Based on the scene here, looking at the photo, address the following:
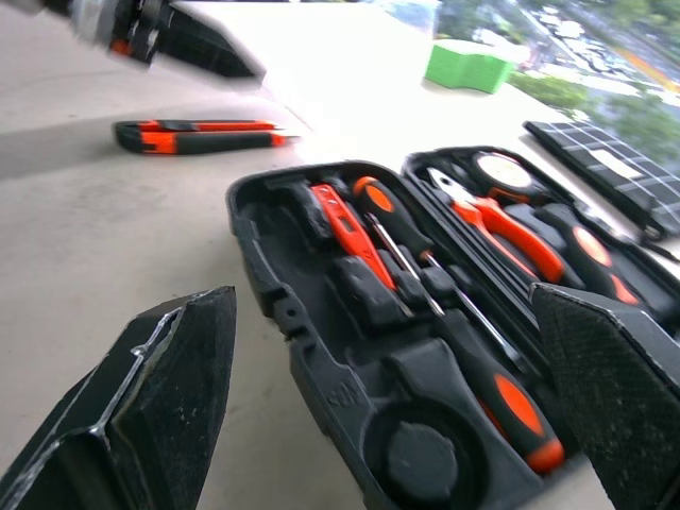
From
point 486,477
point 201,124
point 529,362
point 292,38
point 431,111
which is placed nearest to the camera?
point 486,477

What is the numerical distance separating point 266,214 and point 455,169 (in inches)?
6.50

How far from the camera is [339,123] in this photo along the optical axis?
1.359 ft

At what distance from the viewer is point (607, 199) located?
41.0 centimetres

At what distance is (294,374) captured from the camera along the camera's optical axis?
211 millimetres

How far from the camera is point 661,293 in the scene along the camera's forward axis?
0.283 m

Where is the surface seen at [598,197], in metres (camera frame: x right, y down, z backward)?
(0.262, -0.061, -0.410)

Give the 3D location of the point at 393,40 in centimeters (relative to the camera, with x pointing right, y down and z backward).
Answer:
(8.9, -33.0, -62.6)

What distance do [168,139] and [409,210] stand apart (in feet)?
0.634

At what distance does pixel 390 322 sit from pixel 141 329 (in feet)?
0.602

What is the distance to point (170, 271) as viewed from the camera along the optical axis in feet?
0.836

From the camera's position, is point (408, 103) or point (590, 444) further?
point (408, 103)

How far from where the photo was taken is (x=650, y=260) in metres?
0.295

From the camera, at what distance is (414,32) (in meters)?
0.668

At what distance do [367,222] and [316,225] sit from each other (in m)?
0.038

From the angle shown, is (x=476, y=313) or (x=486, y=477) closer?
(x=486, y=477)

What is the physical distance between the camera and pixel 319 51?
1.787 ft

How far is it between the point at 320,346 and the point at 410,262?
94 mm

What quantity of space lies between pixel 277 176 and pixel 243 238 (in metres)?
0.064

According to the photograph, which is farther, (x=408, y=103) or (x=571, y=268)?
(x=408, y=103)

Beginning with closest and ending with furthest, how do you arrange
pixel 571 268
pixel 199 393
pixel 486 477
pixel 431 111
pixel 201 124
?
pixel 199 393 < pixel 486 477 < pixel 571 268 < pixel 201 124 < pixel 431 111

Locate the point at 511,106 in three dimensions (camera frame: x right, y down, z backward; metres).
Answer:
(0.228, -0.196, -0.535)

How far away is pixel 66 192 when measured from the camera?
285mm
